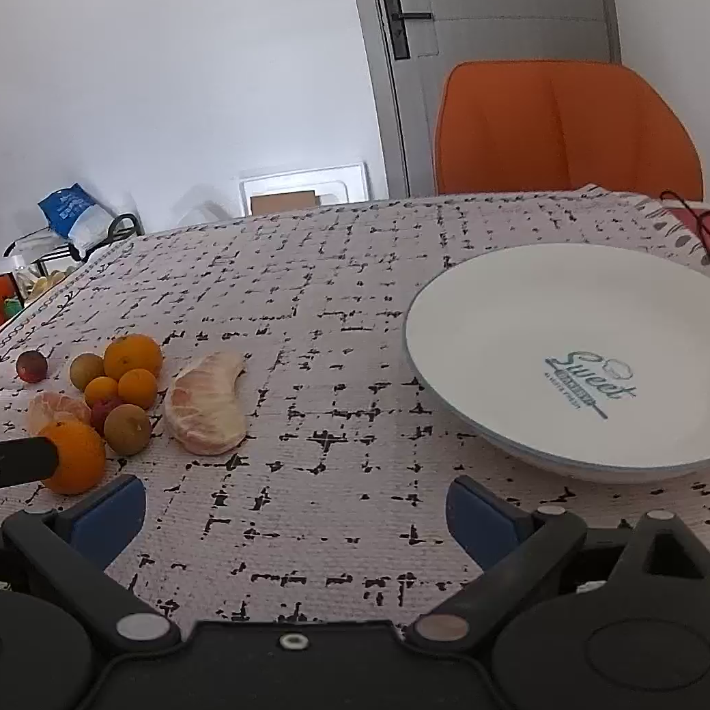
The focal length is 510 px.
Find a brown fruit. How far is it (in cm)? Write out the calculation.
Position in the image: (126, 424)
Edge pixels: (127, 404), (127, 455)
Apparent size = 455 - 404 = 51 px
Real size ≈ 2.8 cm
Distance from the camera = focal length * real size / apparent size = 510 * 2.8 / 51 = 28.0 cm
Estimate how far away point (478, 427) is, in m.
0.183
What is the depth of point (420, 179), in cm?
166.2
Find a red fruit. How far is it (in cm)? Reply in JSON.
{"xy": [31, 366], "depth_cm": 34.9}
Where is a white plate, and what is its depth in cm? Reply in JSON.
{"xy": [596, 362], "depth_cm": 24.4}
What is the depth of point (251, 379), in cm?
30.7
